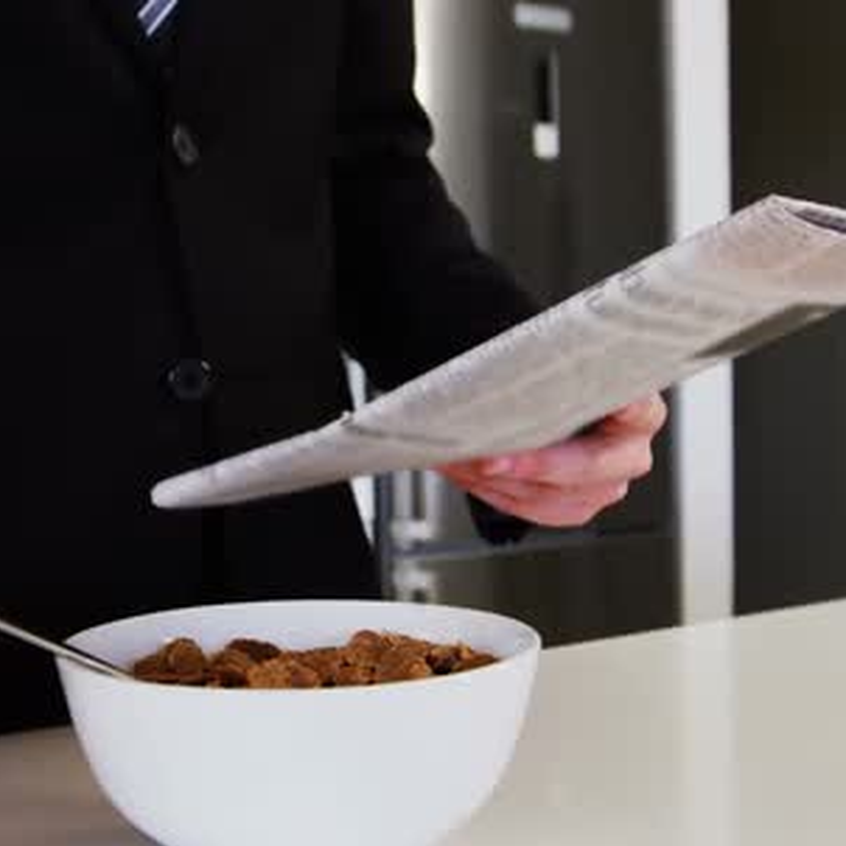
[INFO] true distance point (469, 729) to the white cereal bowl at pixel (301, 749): 59 mm.
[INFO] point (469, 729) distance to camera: 791 mm.
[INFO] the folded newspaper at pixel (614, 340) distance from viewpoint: 722 mm.
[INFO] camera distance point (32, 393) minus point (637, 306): 406 mm.
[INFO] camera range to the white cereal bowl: 775 mm.
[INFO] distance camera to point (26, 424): 1108 mm.
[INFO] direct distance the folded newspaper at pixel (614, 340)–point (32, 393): 447 mm.
